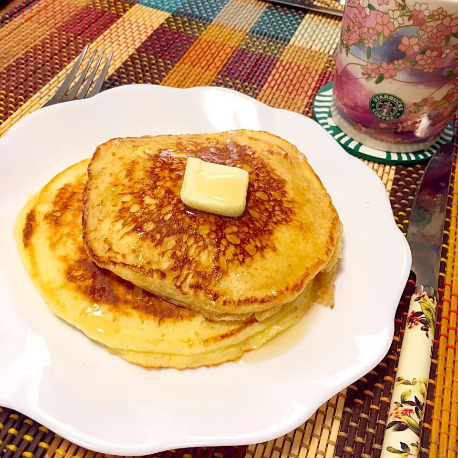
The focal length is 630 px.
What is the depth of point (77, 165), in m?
0.39
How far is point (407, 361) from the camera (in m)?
0.33
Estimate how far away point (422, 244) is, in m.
0.38
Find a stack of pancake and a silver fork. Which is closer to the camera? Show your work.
Stack of pancake: pixel (182, 249), depth ~ 33.1 cm
Silver fork: pixel (81, 79), depth ~ 45.8 cm
Comparison: 33.1 < 45.8
Closer to the camera: stack of pancake
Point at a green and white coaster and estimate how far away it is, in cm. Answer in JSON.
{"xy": [365, 150], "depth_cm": 44.4}
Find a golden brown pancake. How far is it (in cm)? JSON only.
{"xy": [119, 297], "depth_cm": 33.7}
